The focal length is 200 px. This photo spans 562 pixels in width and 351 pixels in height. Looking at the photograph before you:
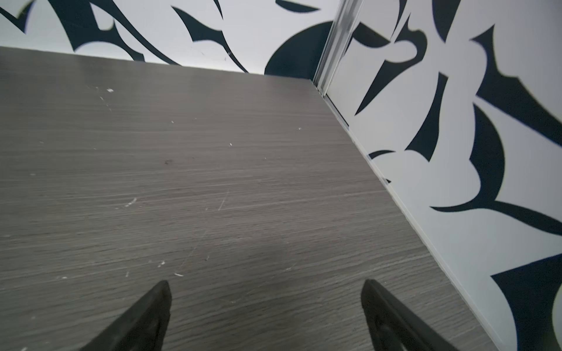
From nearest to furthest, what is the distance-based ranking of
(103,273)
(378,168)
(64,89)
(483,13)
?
(103,273) → (483,13) → (64,89) → (378,168)

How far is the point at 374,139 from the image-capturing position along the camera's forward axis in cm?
38.9

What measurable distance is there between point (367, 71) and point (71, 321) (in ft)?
1.714

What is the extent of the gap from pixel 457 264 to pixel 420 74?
10.31 inches

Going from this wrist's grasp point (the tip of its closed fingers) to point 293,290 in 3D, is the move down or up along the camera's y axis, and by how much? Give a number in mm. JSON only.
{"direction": "down", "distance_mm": 48}

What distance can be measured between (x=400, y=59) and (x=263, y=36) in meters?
0.278

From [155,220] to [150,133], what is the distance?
0.429 feet

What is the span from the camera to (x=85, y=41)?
0.374 meters

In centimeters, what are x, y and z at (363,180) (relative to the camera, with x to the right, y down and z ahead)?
(14.4, 0.5, 29.6)

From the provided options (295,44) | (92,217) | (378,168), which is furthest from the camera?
(295,44)

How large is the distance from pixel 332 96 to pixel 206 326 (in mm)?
518

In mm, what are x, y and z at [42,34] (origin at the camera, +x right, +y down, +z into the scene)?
(-406, -243, 354)

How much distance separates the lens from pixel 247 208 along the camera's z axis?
8.89 inches

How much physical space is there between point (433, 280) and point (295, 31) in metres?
0.490

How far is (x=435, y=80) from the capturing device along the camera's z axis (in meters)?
0.283

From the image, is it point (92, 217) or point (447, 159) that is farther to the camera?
point (447, 159)

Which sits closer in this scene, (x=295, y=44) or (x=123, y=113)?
(x=123, y=113)

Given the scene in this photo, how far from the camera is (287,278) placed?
0.187m

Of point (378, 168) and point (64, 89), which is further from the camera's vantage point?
point (378, 168)

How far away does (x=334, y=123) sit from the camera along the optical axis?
0.381 metres

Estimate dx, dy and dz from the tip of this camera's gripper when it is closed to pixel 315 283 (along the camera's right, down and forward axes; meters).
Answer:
(0.046, 0.046, 0.095)

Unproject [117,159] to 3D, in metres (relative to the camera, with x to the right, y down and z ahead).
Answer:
(-0.178, -0.020, 0.233)

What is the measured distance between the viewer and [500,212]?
0.224 metres

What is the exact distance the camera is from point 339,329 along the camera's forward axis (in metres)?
0.169

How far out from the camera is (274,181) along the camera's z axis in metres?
0.260

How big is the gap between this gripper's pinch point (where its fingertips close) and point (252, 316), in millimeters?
91

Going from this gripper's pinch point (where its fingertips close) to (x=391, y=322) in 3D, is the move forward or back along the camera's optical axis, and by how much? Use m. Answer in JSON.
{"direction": "back", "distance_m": 0.022}
